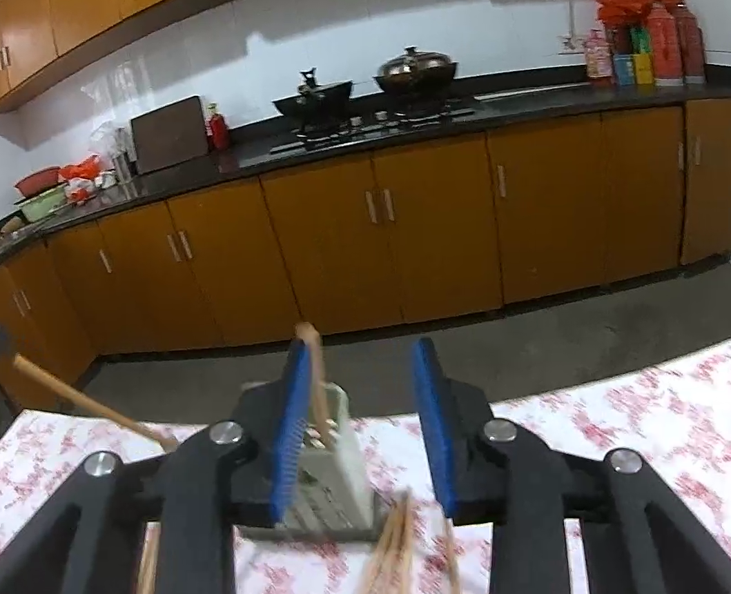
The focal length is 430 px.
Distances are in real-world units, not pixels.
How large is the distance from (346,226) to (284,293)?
360 mm

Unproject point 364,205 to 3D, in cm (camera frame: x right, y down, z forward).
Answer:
(-0.4, -30.2, 137.9)

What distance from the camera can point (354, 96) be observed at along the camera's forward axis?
1.70 metres

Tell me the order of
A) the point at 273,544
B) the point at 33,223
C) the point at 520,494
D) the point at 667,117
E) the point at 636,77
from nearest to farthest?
the point at 520,494 → the point at 273,544 → the point at 667,117 → the point at 636,77 → the point at 33,223

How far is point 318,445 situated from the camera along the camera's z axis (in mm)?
253

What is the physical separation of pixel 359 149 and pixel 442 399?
1.29 m

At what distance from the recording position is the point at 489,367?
1390 millimetres

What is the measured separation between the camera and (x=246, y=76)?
168.1cm

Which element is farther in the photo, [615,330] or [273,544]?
[615,330]

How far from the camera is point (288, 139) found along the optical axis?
1.55 m

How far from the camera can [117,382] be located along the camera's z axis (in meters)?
1.73

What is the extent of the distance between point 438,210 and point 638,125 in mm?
792

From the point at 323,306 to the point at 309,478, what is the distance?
1.33 m

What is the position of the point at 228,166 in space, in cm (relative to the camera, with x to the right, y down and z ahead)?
(-49.8, -46.6, 143.3)

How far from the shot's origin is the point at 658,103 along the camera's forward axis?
1.12 m

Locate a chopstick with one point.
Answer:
[316,386]

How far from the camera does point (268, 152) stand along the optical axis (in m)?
1.44

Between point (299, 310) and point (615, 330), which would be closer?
point (615, 330)
